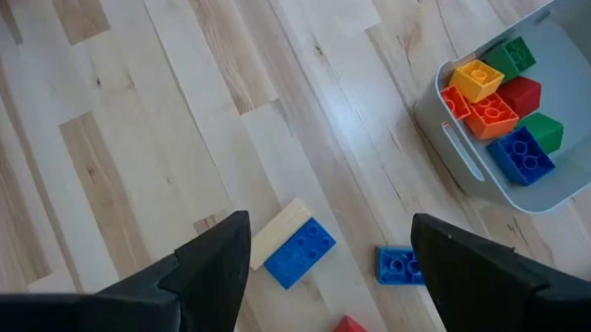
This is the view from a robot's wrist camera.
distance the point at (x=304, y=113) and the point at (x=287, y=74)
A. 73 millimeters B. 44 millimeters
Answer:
B
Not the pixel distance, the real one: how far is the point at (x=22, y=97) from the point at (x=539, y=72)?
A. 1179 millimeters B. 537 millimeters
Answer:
B
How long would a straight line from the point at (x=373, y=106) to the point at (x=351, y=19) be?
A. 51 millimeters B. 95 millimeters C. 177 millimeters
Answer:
B
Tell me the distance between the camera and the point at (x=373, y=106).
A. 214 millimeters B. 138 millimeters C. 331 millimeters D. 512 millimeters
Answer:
C
